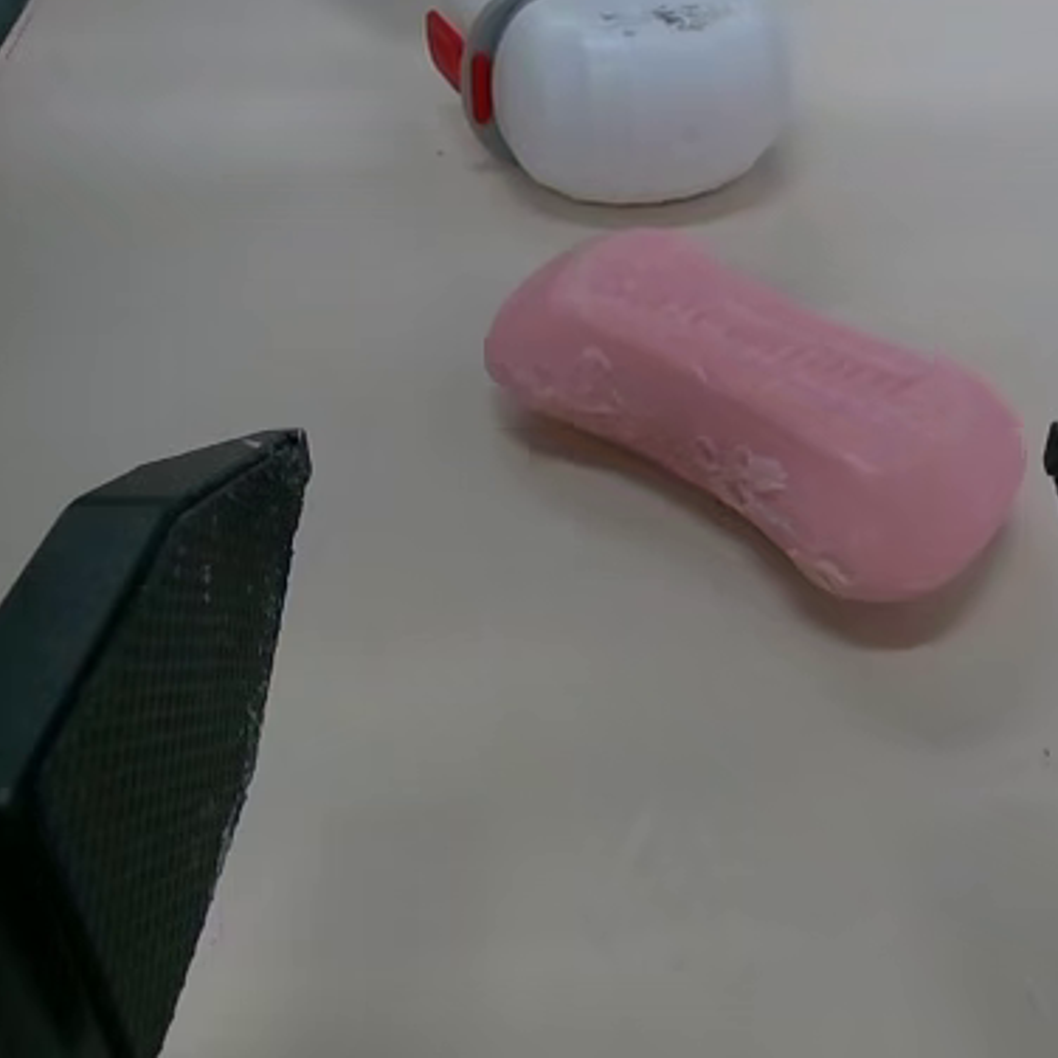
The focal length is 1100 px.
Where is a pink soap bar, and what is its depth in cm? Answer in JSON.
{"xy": [865, 451], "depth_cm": 16.0}
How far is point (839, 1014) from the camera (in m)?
0.108
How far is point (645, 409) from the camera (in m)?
0.177
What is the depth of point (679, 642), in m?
0.152
